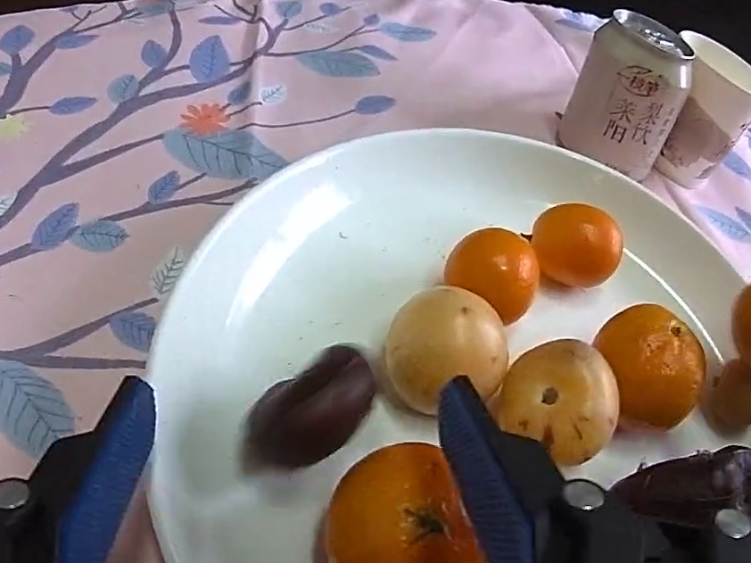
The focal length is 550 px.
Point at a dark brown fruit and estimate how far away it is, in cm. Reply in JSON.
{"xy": [310, 406], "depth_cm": 14.0}
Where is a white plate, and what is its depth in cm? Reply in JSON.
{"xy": [304, 235], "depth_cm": 20.5}
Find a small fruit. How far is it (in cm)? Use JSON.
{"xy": [738, 397], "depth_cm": 15.8}
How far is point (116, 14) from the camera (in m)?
0.355
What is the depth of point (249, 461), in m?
0.154
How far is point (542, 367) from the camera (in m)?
0.152
